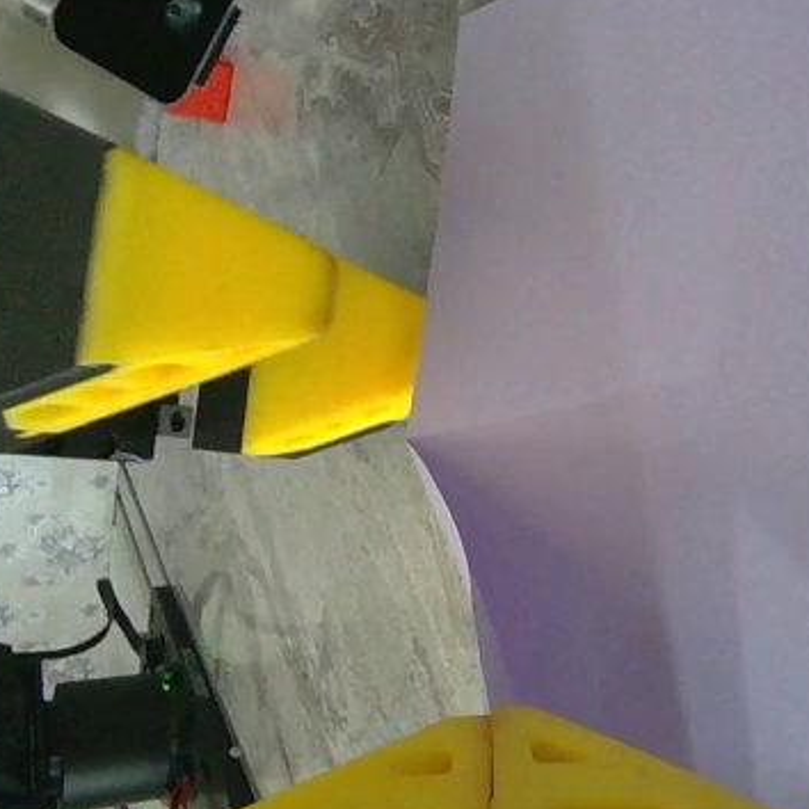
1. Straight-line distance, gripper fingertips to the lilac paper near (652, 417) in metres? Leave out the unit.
0.066
